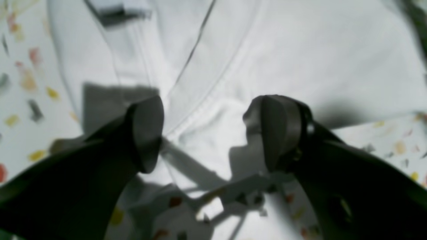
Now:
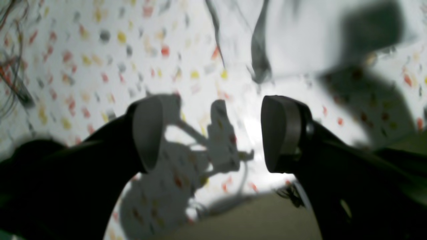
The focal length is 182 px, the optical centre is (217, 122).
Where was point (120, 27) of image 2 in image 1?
out of view
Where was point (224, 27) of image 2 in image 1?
hidden
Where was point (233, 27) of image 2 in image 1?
hidden
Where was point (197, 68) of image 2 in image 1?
hidden
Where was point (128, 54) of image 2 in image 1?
out of view
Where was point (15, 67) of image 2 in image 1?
out of view
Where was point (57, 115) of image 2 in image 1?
out of view
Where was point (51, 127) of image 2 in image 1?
out of view
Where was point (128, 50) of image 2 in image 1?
out of view
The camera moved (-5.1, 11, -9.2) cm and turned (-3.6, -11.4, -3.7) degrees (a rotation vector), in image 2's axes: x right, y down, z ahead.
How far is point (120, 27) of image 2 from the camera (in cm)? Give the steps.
Match in image 1: out of view, so can't triangulate
Estimated depth: about 23.7 cm
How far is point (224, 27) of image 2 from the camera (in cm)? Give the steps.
Match in image 1: hidden, so can't triangulate
Estimated depth: about 22.8 cm
